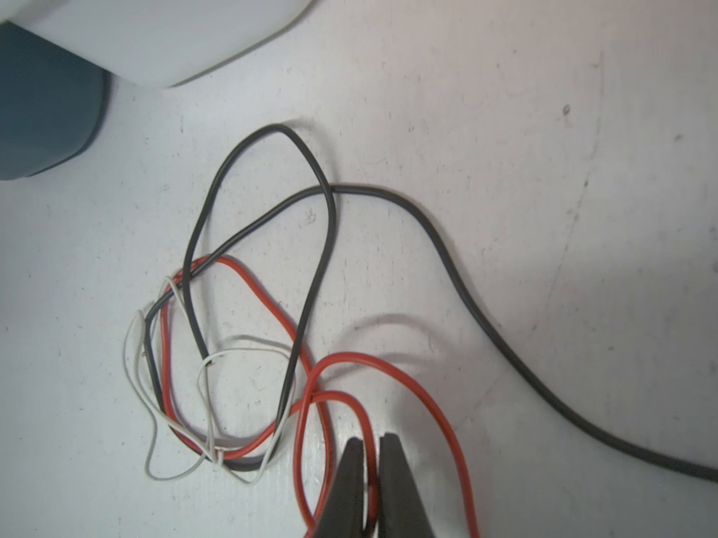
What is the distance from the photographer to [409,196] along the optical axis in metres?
0.114

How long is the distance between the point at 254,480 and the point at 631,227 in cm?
16.6

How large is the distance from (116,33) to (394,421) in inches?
7.38

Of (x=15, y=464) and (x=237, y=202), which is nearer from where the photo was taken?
(x=237, y=202)

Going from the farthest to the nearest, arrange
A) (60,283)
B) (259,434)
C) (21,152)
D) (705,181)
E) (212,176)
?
(60,283), (21,152), (212,176), (259,434), (705,181)

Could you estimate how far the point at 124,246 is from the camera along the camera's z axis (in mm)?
189

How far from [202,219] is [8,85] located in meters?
0.119

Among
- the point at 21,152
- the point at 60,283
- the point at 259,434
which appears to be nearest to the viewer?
the point at 259,434

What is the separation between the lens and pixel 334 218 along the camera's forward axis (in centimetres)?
12.5

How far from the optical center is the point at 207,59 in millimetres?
150

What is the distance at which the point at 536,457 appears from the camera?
0.089 meters

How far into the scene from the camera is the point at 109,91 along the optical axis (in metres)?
0.204

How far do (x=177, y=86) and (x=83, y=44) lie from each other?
4.6 cm

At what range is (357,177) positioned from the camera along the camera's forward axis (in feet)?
0.410

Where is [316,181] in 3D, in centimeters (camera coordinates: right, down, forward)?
(-1.8, -3.6, 13.2)

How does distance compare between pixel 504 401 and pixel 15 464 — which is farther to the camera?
pixel 15 464

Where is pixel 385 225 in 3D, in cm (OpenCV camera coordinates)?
(1.1, -1.6, 11.8)

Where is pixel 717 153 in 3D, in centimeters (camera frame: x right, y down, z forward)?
(9.2, -2.8, 7.8)

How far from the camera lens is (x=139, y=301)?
0.178 metres

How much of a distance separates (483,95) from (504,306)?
0.069 m

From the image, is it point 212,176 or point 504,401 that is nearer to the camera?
point 504,401

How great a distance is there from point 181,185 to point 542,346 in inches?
7.37

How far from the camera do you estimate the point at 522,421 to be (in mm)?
92
